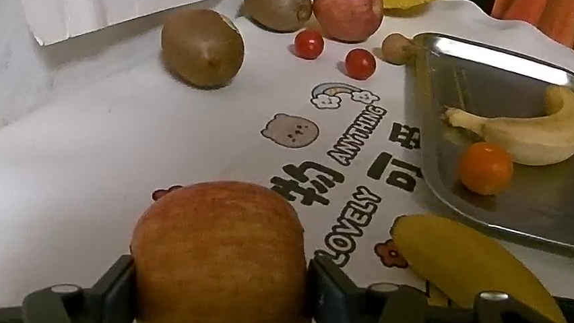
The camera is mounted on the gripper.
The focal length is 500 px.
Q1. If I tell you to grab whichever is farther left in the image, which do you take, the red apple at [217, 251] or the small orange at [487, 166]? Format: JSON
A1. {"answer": "the red apple"}

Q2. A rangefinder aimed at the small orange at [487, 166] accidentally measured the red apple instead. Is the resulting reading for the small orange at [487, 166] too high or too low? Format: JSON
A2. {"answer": "too low"}

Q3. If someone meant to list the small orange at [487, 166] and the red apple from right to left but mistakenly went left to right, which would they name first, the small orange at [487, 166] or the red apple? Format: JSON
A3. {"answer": "the red apple"}

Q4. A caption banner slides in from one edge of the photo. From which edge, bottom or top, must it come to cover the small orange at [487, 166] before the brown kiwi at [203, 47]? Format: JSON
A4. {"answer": "bottom"}

